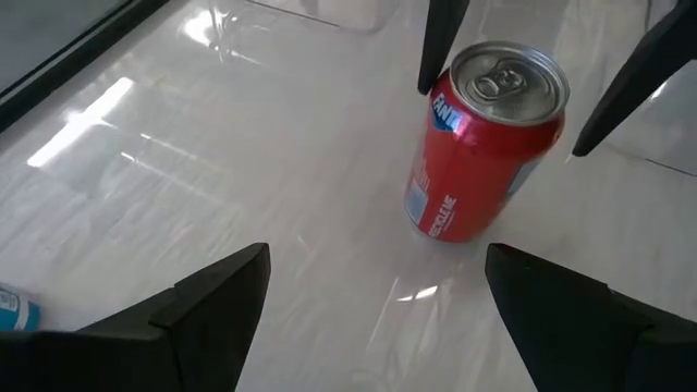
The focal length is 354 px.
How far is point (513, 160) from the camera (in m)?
0.162
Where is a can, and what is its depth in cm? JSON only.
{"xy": [486, 141], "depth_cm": 15.8}
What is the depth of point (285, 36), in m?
0.372
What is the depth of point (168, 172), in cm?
28.6
